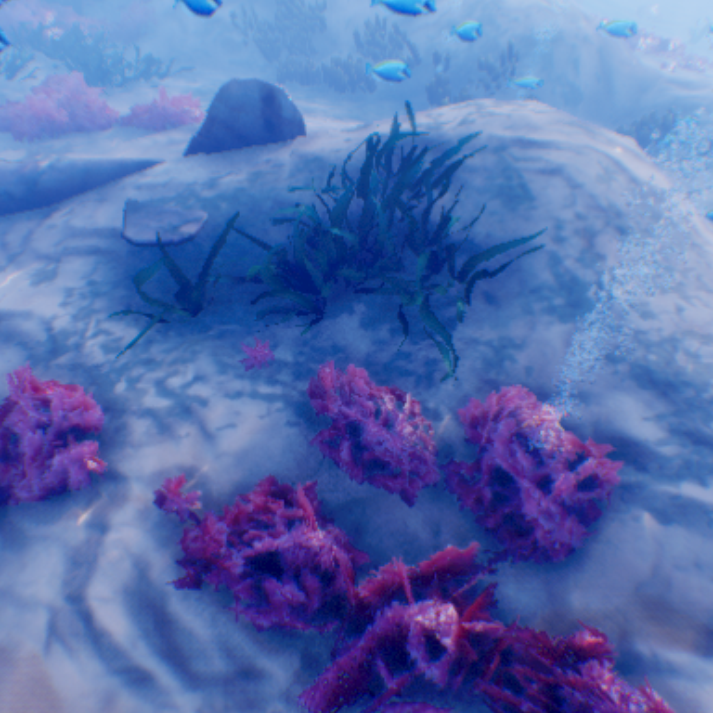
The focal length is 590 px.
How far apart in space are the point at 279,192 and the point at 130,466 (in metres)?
4.14

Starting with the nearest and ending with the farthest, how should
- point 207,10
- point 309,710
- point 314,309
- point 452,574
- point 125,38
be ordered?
point 309,710
point 452,574
point 314,309
point 207,10
point 125,38

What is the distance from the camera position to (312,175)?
7.77 meters

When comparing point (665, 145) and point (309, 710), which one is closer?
point (309, 710)

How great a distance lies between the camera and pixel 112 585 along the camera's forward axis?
4.47 meters

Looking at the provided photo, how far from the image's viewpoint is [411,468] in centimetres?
504

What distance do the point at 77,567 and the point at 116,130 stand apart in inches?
382

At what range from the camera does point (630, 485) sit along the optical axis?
5.08 meters

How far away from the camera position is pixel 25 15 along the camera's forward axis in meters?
15.3

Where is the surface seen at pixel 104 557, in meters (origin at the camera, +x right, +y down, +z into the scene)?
(-1.97, 1.57, 4.59)

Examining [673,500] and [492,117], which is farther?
[492,117]

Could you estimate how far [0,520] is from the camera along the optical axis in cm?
487

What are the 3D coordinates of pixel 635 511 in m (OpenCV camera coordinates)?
(2.26, 1.25, 4.93)

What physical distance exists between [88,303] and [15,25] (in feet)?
44.4

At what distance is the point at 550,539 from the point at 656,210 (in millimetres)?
4243

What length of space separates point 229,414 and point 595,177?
191 inches

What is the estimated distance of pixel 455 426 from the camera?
549 centimetres

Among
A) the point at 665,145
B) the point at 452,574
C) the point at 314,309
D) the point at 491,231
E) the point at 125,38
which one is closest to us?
the point at 452,574

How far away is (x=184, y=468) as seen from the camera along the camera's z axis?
16.9 feet

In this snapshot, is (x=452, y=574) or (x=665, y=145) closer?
(x=452, y=574)

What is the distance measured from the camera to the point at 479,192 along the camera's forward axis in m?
6.80

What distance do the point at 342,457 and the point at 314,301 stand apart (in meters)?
2.08

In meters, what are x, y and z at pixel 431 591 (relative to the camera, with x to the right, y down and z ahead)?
(0.55, 1.74, 4.46)
